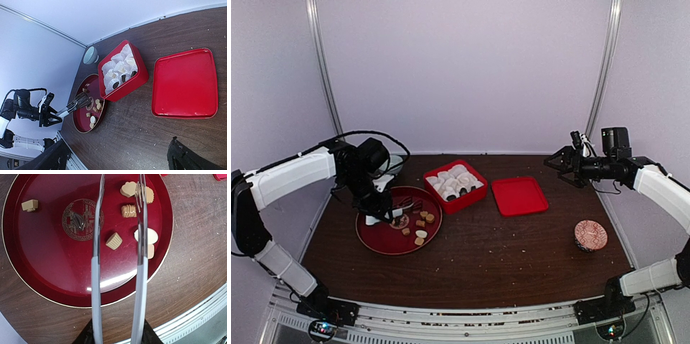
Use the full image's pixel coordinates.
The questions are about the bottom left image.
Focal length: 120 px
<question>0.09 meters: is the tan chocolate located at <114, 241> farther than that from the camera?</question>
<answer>Yes.</answer>
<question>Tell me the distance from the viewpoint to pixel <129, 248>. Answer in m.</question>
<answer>0.205 meters.</answer>
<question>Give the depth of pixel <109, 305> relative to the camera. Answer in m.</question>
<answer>0.235 meters.</answer>
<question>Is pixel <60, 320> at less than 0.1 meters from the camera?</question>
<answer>No.</answer>
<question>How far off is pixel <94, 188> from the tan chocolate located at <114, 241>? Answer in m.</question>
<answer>0.096 meters.</answer>
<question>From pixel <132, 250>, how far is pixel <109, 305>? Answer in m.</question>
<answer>0.121 meters.</answer>
